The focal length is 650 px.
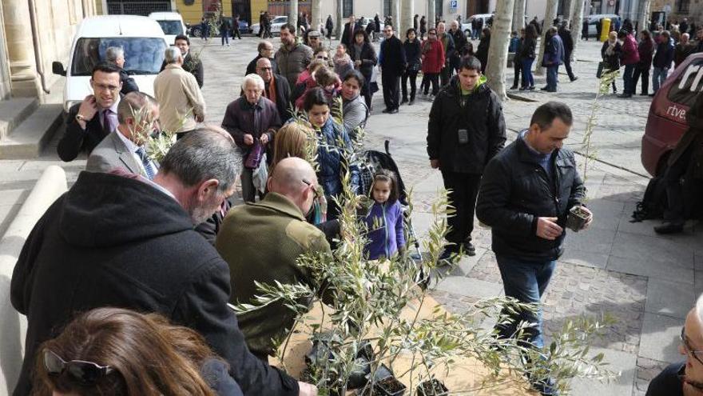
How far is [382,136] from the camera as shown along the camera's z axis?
11.8m

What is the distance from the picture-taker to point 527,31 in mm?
17109

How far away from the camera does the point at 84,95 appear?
10133mm

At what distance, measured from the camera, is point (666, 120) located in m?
7.49

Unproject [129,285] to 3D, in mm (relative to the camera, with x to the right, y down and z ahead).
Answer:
(-650, 255, 1891)

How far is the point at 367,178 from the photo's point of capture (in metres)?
4.92

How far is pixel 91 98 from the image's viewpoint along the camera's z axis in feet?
16.2

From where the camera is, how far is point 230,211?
294 centimetres

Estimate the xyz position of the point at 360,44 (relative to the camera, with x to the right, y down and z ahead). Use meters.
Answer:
(0.21, -3.55, 14.92)

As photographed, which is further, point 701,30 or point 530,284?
point 701,30

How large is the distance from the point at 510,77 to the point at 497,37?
630cm

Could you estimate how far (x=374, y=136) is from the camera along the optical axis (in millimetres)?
11836

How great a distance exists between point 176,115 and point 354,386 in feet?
17.5

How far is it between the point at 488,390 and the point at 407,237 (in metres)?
0.85

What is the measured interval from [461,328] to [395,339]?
24cm

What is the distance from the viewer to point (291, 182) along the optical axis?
9.68 feet

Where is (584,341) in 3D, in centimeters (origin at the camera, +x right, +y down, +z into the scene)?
(85, 52, 234)

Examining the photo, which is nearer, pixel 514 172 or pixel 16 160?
pixel 514 172

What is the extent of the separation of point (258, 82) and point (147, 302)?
195 inches

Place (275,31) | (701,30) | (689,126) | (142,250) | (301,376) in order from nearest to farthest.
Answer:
(142,250), (301,376), (689,126), (701,30), (275,31)

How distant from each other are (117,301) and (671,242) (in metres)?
6.31

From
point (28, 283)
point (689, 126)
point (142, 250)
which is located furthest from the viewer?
point (689, 126)

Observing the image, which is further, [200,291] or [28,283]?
[28,283]
